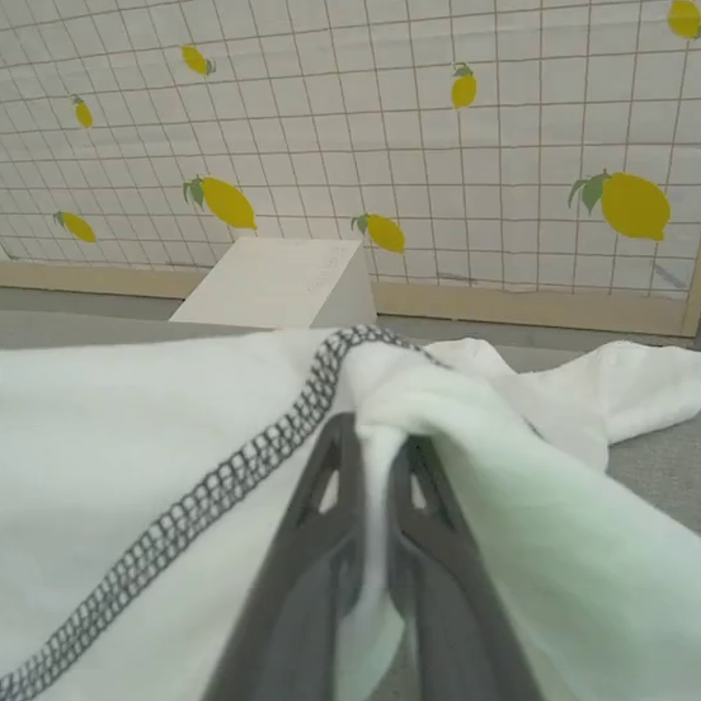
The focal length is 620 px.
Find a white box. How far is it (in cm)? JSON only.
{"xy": [288, 283], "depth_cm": 89.4}
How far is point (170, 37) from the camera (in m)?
0.82
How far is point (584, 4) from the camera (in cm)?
63.5
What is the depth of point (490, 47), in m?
0.69
